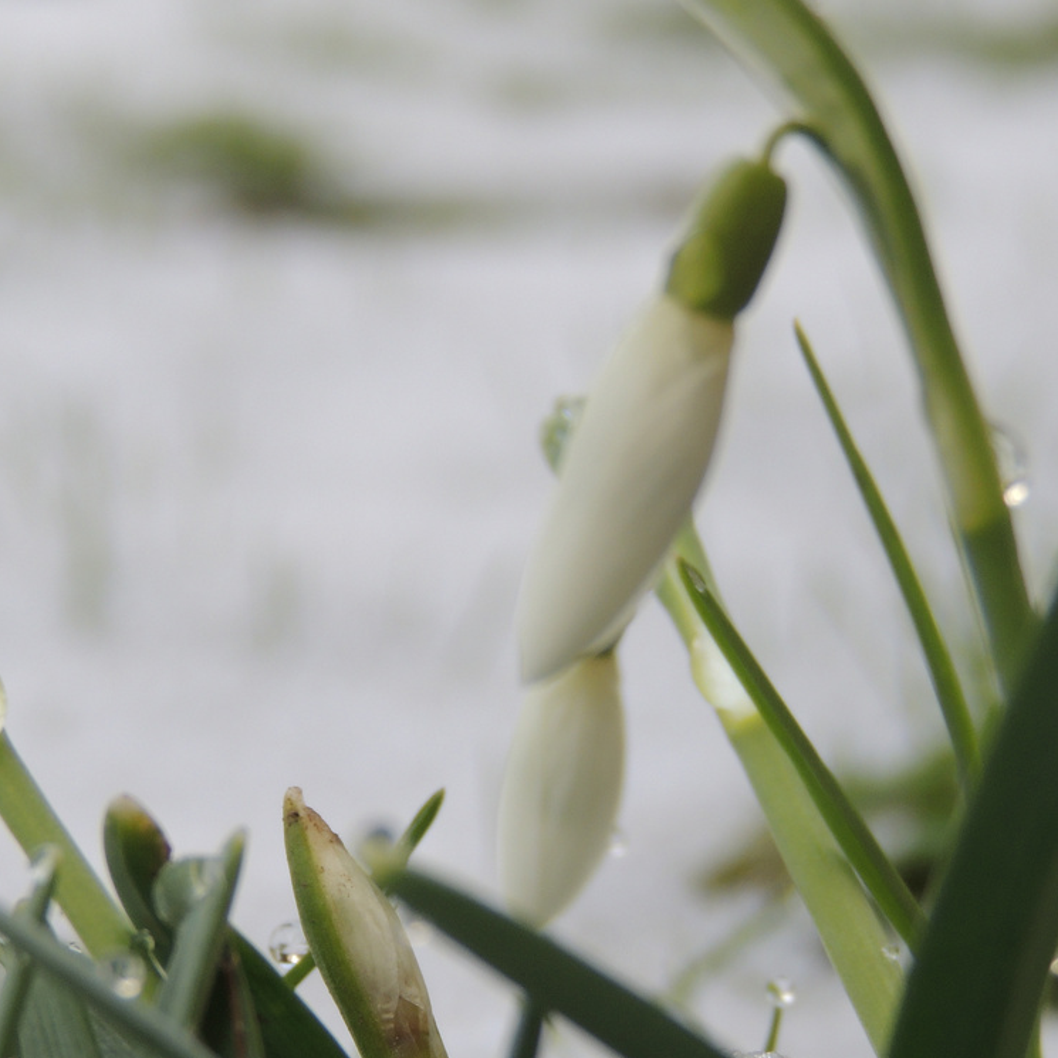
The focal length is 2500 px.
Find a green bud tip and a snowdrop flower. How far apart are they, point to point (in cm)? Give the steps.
Green bud tip: pixel (727, 240), depth ≈ 12.0 cm
Snowdrop flower: pixel (648, 431), depth ≈ 12.3 cm
Offset in the image plane ≈ 1.0 cm
Depth offset = 12.3 − 12.0 = 0.3 cm
Total distance = √(offset in the image plane² + depth offset²) = √(1.0² + 0.3²) = 1.0 cm
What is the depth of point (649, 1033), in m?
0.120
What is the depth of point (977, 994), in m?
0.122
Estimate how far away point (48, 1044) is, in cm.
15.3
